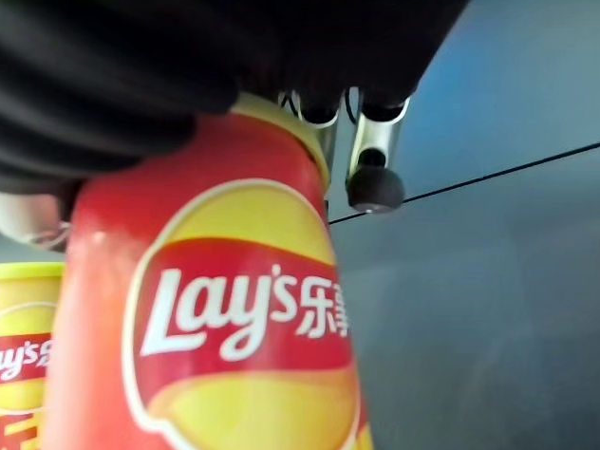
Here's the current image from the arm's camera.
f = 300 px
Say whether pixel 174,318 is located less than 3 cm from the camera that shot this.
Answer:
no
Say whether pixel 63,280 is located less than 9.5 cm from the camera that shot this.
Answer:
yes
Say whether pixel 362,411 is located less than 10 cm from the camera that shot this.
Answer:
yes
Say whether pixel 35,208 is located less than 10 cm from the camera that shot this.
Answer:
yes
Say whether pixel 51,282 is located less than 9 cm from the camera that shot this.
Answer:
no
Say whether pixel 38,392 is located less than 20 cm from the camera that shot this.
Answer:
yes
